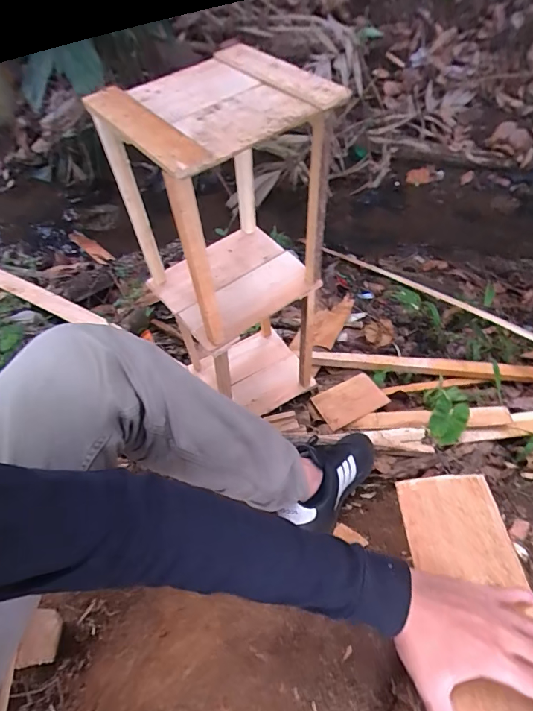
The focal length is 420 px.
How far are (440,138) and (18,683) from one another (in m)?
2.276

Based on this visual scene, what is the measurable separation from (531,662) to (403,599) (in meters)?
0.119

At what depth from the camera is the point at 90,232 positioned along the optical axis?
5.813 feet

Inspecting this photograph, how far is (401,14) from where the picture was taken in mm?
1954

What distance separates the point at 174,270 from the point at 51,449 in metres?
0.470

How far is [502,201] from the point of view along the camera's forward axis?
183.9cm

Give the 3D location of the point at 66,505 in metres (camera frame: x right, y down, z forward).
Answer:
(-0.138, 0.104, 0.292)

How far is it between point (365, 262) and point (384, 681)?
122.9 centimetres

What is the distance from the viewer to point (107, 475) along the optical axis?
1.158 feet

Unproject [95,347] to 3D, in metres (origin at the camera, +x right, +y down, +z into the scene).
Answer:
(-0.161, -0.007, 0.397)

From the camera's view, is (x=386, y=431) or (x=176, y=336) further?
(x=176, y=336)

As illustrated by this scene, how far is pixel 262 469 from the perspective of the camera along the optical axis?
1.948 ft

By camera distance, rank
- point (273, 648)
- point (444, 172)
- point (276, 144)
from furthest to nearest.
1. point (444, 172)
2. point (276, 144)
3. point (273, 648)

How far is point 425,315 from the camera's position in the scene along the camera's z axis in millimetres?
1198

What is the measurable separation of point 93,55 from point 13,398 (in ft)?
4.171

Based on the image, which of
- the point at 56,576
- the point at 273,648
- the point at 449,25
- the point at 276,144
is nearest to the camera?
the point at 56,576

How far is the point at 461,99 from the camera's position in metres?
1.928

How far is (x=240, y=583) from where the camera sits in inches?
14.48

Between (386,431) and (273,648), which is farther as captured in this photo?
(386,431)

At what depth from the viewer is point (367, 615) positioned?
371 mm

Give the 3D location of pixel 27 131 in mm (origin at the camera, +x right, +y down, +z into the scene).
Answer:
(-1236, -1155, 2181)

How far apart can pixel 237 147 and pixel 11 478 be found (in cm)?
37.5
